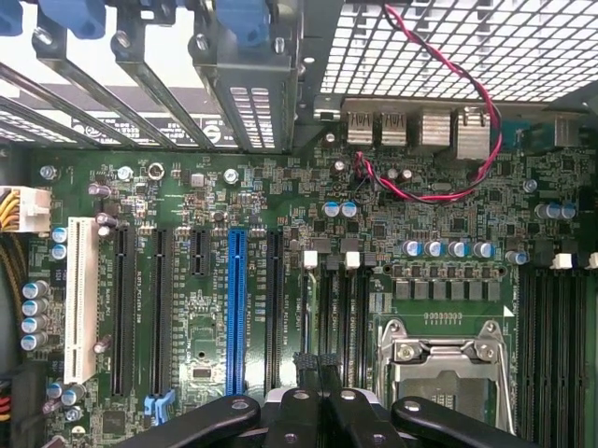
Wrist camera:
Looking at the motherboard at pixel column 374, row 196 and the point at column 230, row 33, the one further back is the motherboard at pixel column 374, row 196.
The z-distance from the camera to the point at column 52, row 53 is 97mm.
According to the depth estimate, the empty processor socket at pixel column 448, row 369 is 200mm from the camera.
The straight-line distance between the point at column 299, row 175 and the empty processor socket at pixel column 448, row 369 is 134mm.
